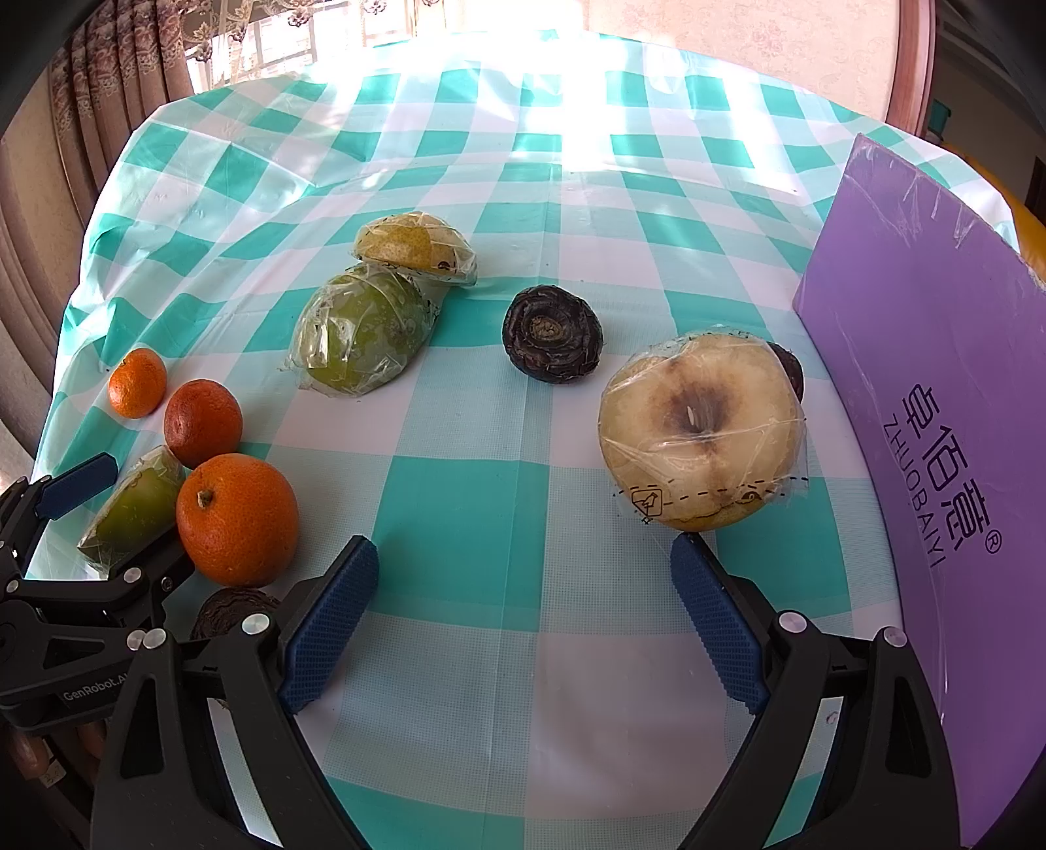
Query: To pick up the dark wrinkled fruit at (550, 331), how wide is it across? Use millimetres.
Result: 38 mm
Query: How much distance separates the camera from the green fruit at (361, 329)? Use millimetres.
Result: 144 mm
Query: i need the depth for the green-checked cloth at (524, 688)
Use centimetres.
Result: 9.5 cm
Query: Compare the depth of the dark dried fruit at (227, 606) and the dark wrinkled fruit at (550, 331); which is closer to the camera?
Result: the dark dried fruit
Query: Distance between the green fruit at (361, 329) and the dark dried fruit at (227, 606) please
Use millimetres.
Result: 111 mm
